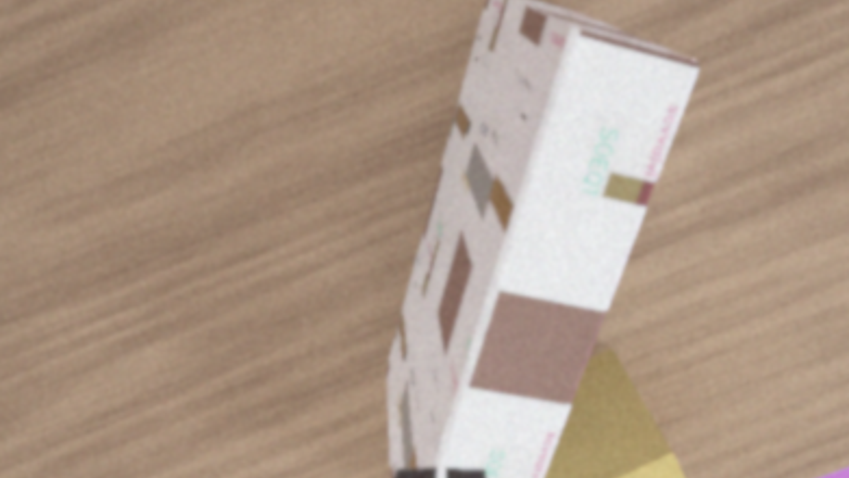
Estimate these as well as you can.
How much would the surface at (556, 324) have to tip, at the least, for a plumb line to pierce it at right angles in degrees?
0°.
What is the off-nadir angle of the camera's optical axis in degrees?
22°.
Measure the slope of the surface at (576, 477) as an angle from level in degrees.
90°.
